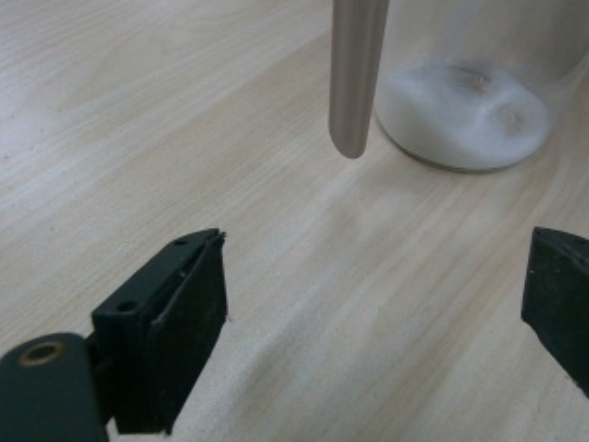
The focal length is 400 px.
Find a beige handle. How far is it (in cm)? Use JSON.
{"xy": [348, 63], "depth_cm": 11.5}
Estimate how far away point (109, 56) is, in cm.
21.0
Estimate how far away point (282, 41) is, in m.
0.22
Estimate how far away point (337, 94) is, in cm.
12.6
